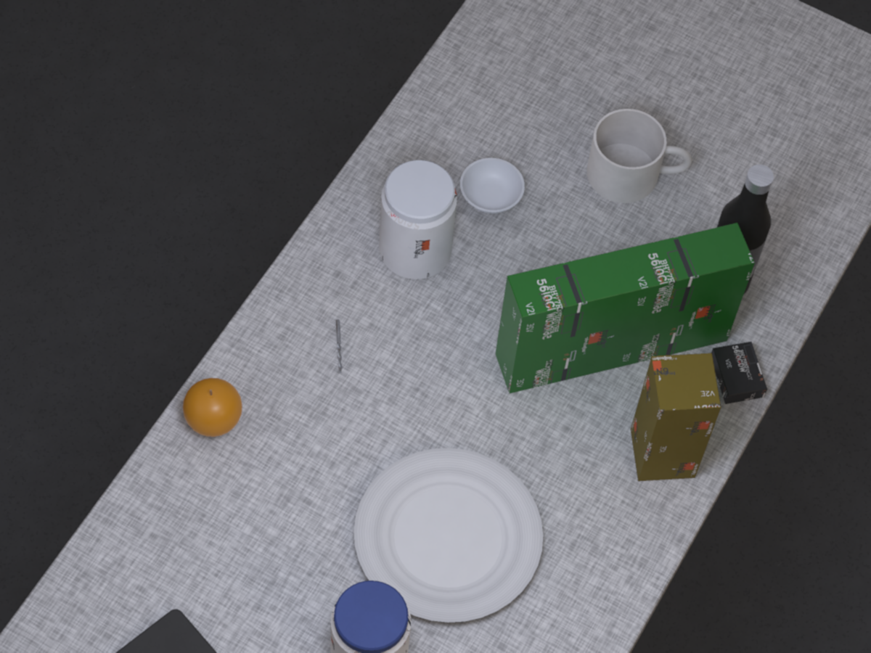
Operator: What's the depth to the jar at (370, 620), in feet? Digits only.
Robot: 7.2
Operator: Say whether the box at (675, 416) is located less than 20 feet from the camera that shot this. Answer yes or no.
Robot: Yes
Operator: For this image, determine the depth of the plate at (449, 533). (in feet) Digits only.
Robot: 7.7
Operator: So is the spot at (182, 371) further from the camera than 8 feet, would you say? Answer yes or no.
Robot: Yes
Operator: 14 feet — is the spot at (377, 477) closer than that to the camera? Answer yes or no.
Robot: Yes
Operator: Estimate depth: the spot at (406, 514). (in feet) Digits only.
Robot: 7.8
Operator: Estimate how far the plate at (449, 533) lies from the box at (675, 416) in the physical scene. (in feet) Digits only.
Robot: 1.0
